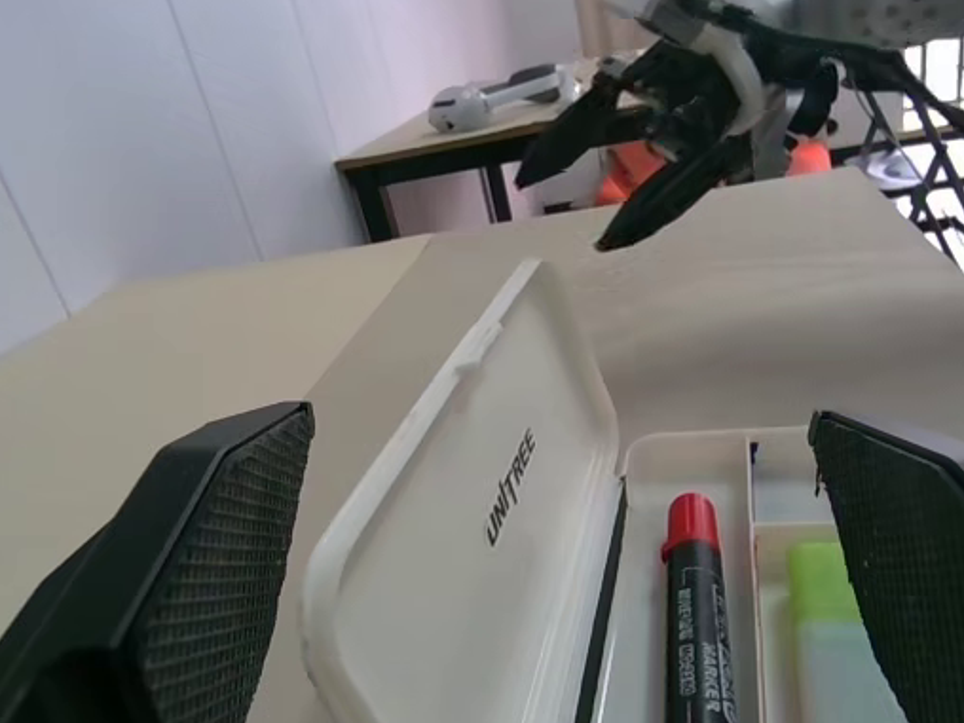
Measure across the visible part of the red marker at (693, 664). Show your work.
Physical size ≈ 1.7 cm
Opposite edges: (667, 665), (732, 664)
Apparent size = √((732 - 667)² + (665 - 664)²) = 65 px
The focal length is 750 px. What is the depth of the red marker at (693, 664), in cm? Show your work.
Depth = focal length × physical size / apparent size = 750 × 1.7 / 65 = 19.6 cm
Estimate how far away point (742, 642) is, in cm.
21.7
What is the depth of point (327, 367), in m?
0.503
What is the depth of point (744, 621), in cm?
22.4
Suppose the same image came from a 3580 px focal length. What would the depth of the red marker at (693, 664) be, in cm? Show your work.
Depth = focal length × physical size / apparent size = 3580 × 1.7 / 65 = 93.6 cm
